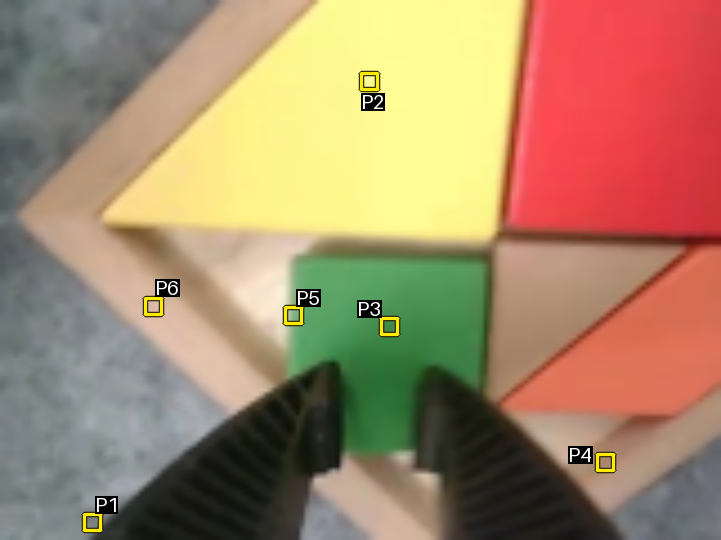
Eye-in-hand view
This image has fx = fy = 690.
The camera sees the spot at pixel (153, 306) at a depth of 13.2 centimetres.
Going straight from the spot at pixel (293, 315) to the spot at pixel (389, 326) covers 1.8 centimetres.
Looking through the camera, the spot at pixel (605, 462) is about 14.1 centimetres away.
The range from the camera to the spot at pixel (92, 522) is 15.6 centimetres.
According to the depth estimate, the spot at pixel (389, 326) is 13.0 centimetres from the camera.
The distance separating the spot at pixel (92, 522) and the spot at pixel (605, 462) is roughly 11.2 centimetres.
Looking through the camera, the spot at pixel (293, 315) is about 13.2 centimetres away.
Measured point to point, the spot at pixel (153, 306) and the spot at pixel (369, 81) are 5.8 centimetres apart.
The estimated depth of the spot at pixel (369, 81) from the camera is 11.7 centimetres.
